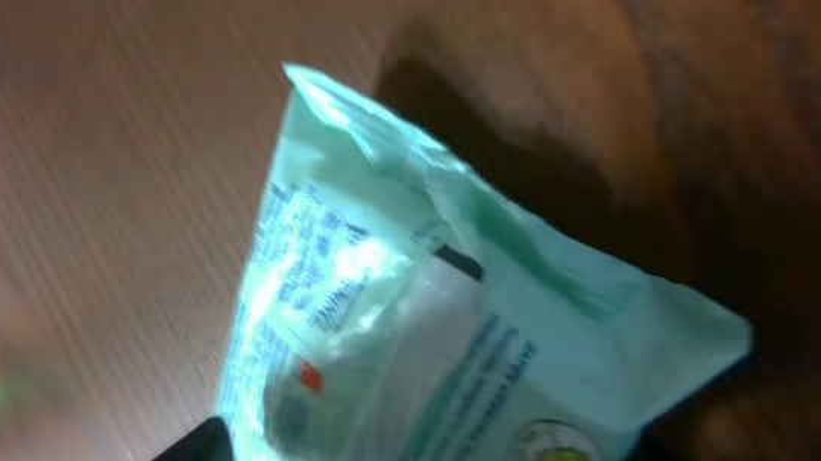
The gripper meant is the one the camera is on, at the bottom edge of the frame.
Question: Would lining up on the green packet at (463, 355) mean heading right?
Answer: Yes

